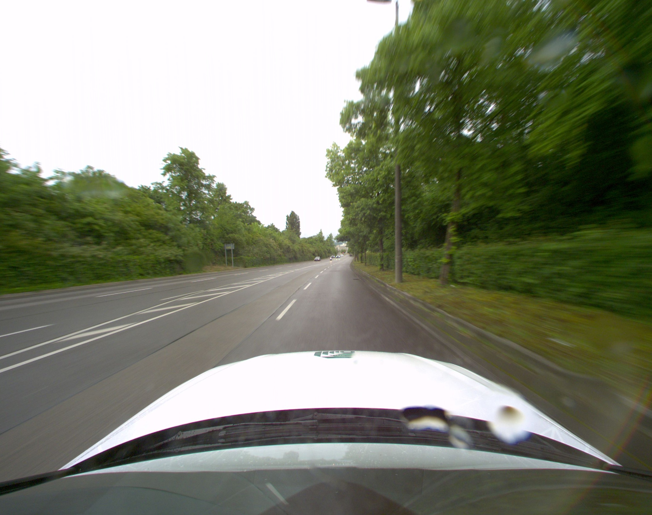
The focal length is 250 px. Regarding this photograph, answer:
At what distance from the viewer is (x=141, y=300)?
360 inches

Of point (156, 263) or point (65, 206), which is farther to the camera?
point (156, 263)

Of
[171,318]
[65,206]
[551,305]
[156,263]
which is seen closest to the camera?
[551,305]

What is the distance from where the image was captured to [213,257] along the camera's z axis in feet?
95.8

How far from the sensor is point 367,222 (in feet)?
51.1

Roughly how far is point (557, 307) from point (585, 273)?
2.29 ft

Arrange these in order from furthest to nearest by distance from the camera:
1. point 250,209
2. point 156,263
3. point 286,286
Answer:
point 250,209 → point 156,263 → point 286,286

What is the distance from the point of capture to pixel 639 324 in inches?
122

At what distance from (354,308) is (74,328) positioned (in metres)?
6.53

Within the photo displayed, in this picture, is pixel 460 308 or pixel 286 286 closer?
pixel 460 308

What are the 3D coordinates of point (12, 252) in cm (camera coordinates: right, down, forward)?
(-1376, -24, 1123)

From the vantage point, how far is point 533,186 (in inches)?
422

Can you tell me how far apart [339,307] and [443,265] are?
12.3 ft

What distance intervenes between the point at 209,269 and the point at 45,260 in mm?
14659

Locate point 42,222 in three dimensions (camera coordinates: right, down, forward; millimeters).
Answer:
(-14857, -1805, 13353)

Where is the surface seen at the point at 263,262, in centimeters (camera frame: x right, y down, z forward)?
(-998, 87, 4006)

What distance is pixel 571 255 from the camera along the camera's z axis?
403 centimetres

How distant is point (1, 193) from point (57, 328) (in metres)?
11.0

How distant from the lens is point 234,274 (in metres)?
22.4

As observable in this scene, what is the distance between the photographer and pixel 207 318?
636cm

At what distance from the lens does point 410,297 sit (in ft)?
24.2

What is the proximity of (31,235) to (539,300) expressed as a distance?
19.5m

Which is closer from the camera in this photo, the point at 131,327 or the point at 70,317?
the point at 131,327
